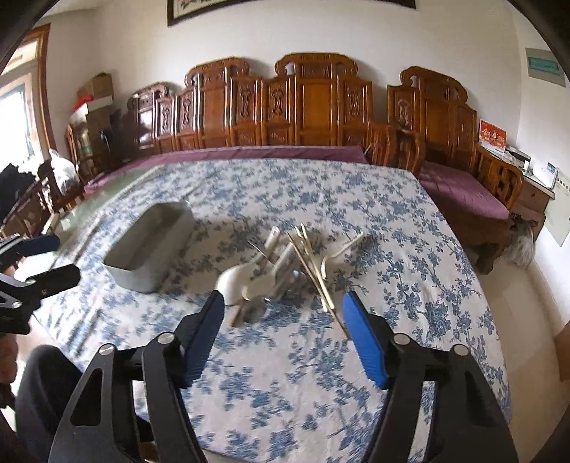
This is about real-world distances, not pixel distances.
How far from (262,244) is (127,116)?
206.9cm

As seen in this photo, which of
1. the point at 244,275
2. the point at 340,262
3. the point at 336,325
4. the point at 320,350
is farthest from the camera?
the point at 340,262

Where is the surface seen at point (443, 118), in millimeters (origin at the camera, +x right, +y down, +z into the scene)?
(1038, -790, 972)

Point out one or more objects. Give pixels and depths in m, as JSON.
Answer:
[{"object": "white fork", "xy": [342, 250], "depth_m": 0.371}, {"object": "white ladle-shaped spoon", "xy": [234, 281], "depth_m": 0.302}, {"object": "grey metal tray", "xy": [149, 245], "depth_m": 0.404}]

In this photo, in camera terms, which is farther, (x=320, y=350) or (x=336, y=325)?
(x=336, y=325)

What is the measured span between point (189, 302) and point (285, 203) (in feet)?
1.028

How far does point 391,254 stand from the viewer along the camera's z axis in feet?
1.187

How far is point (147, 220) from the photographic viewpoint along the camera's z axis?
425 mm

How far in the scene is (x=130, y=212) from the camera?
1.757ft

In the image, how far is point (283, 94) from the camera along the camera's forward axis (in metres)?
1.167

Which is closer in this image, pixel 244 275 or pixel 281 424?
pixel 281 424

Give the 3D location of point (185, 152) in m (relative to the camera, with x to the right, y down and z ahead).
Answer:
(-0.712, -0.633, 1.383)

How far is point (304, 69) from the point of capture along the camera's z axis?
41.84 inches

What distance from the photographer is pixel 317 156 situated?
42.59 inches

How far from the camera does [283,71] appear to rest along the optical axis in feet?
3.587

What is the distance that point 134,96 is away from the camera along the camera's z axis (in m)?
1.289

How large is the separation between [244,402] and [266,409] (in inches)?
1.01

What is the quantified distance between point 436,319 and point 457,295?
76 mm
